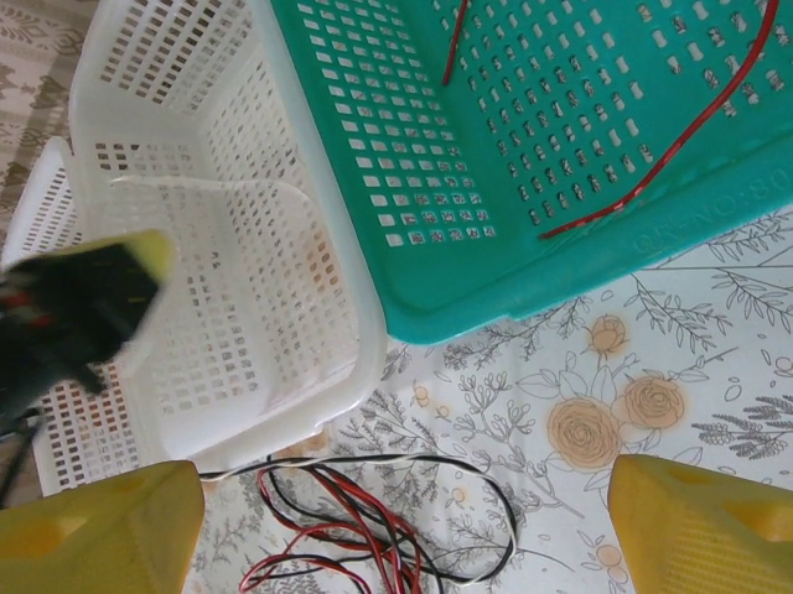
What is the depth value of the white basket @ (263, 345) in cm? Use a full sentence. In camera coordinates, the white basket @ (263, 345) has a depth of 42.2cm.
How much approach distance remains between the fingertips and the teal basket @ (568, 95) in cm? Use a full sentence. The approach depth from the fingertips to the teal basket @ (568, 95) is about 20.6cm.
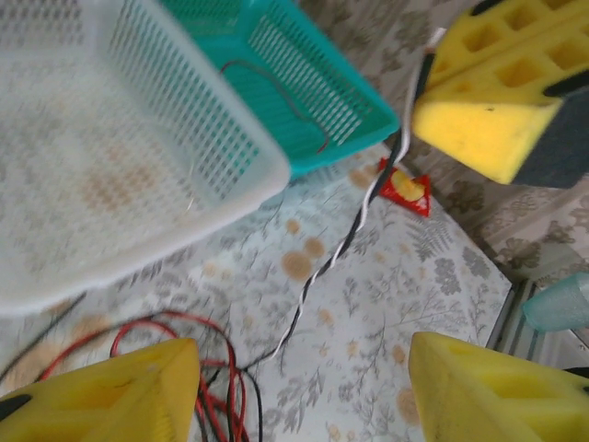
What is the depth value of the white basket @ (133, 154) in cm? Use a full sentence. In camera coordinates, the white basket has a depth of 39.8cm.
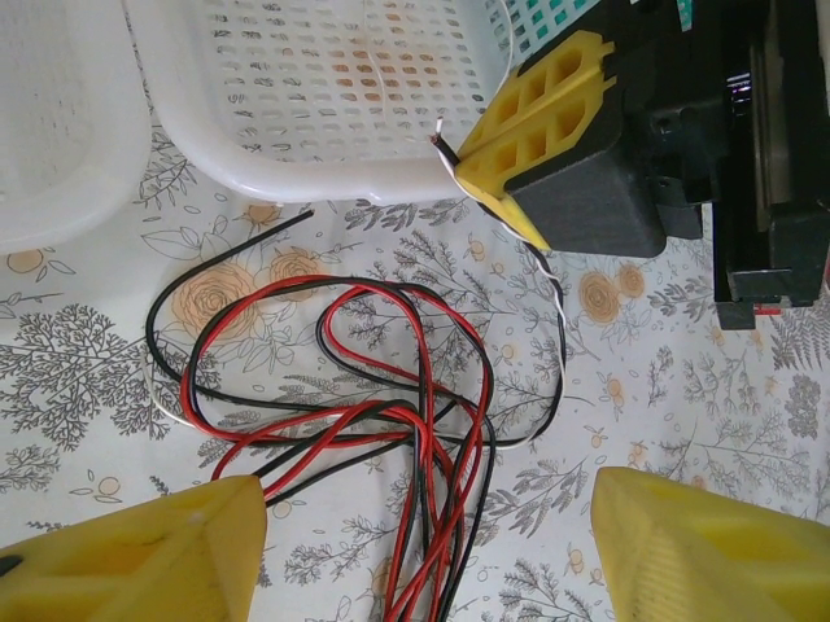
What is the depth value of the white basket @ (73, 110) in cm? Use a full sentence. In camera coordinates, the white basket @ (73, 110) has a depth of 15.7cm.
